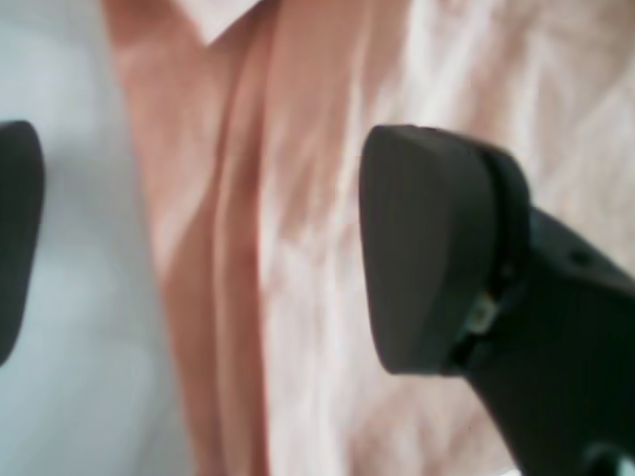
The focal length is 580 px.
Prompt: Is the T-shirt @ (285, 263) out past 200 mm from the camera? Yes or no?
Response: No.

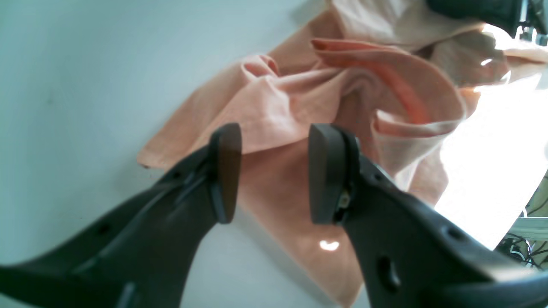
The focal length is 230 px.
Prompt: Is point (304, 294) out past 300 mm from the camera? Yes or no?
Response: No.

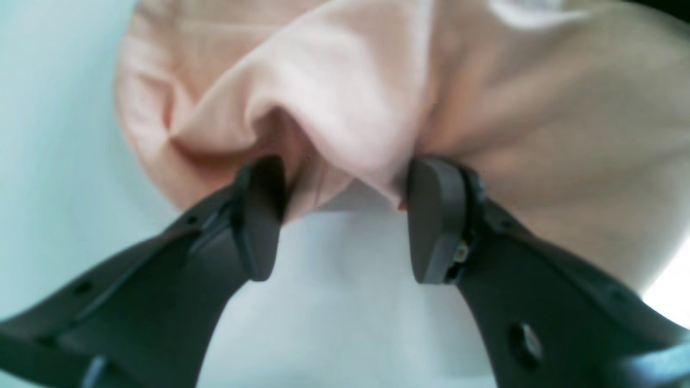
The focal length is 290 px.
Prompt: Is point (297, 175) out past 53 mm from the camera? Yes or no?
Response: Yes.

